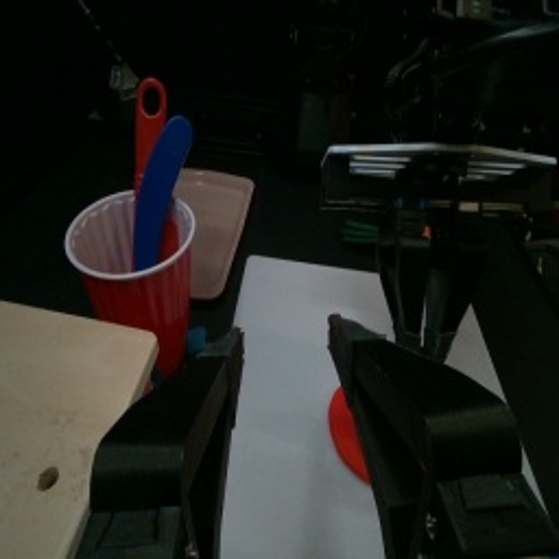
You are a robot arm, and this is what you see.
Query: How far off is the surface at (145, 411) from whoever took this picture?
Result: 8.3 cm
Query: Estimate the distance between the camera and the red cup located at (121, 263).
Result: 30.5 cm
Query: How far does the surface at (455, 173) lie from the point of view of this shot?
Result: 20.8 cm
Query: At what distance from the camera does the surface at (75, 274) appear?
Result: 38.8 cm
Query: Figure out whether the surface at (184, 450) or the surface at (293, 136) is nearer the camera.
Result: The surface at (184, 450)
